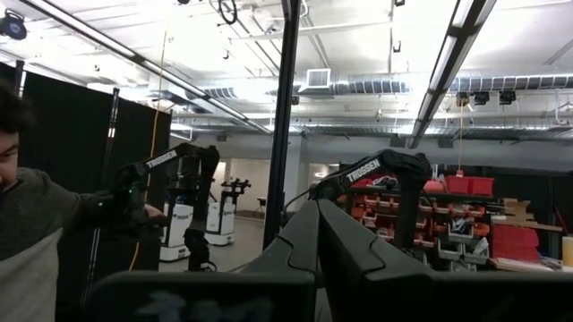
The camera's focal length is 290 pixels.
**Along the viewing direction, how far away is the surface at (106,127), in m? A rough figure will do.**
Depth: 2.15m.

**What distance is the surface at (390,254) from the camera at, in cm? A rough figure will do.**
Depth: 6cm.

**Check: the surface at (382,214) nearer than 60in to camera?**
no

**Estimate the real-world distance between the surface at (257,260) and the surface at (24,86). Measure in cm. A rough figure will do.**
About 240cm apart.

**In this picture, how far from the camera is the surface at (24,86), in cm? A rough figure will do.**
Roughly 176cm from the viewpoint.

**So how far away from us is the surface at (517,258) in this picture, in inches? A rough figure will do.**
Looks like 76in.

